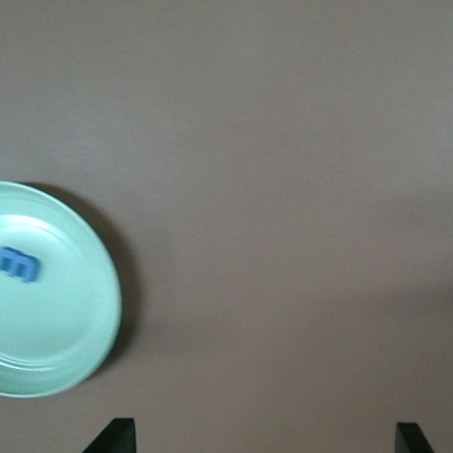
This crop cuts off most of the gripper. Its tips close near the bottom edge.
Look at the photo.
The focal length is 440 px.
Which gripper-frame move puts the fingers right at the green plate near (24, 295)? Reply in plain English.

Head 9.6 in left, 0.9 in up and 9.8 in forward.

